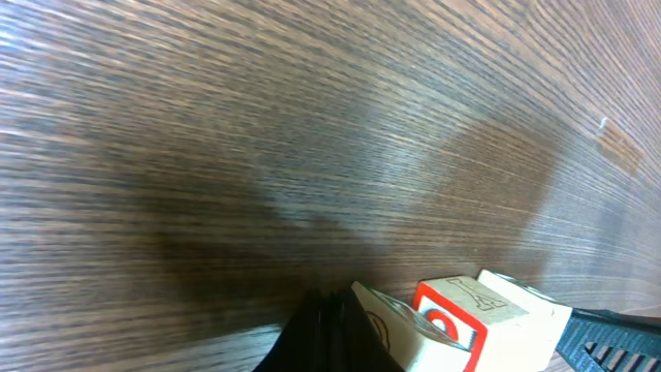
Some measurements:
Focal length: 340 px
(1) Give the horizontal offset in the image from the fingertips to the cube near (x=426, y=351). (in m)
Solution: 0.025 m to the right
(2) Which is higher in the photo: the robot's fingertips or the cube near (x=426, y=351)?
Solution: the robot's fingertips
